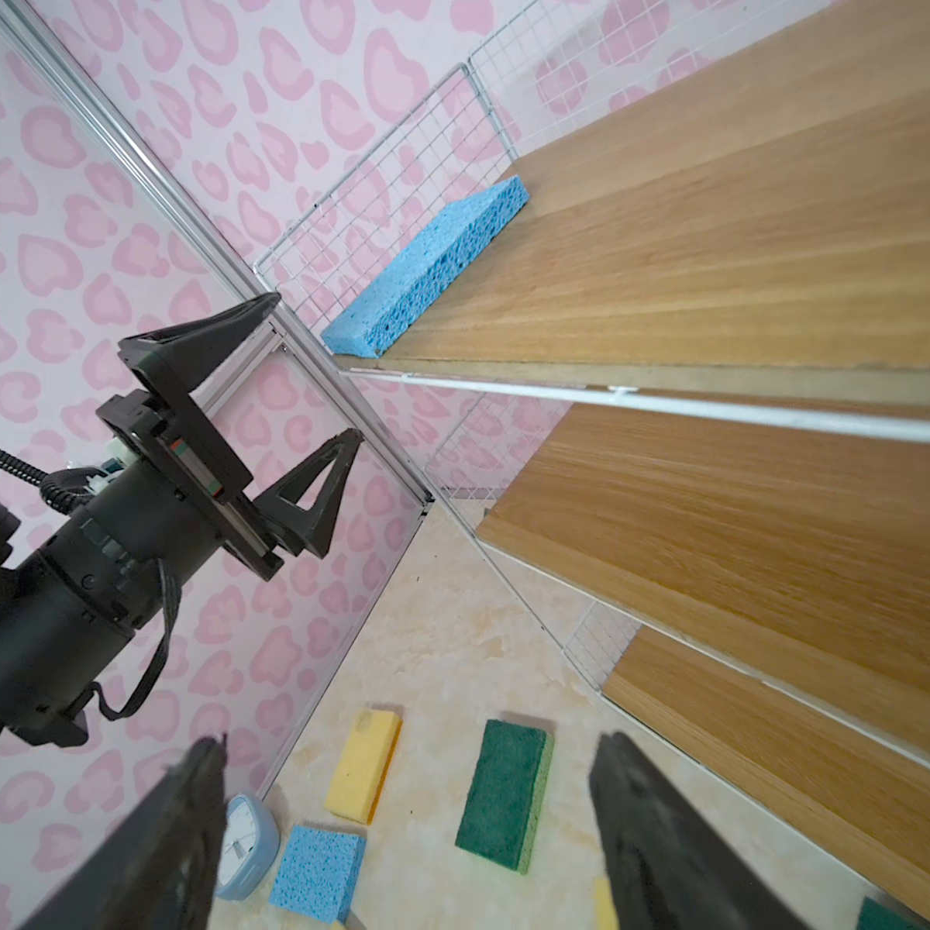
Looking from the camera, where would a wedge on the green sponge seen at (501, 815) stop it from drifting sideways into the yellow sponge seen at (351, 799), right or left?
left
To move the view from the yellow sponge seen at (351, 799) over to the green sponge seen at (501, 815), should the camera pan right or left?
right
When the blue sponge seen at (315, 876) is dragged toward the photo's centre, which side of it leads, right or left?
right
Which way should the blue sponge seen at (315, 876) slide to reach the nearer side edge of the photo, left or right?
left
